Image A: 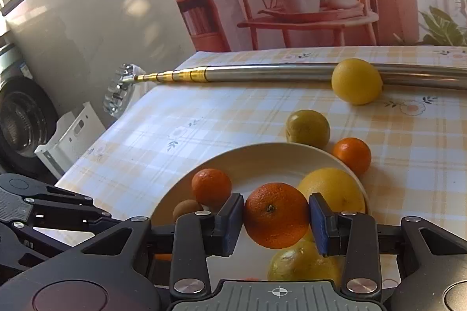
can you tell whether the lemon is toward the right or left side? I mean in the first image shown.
right
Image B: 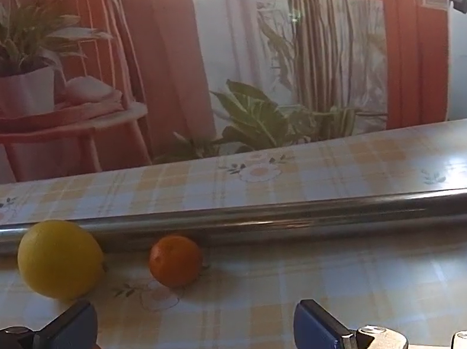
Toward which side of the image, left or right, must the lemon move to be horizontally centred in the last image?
right
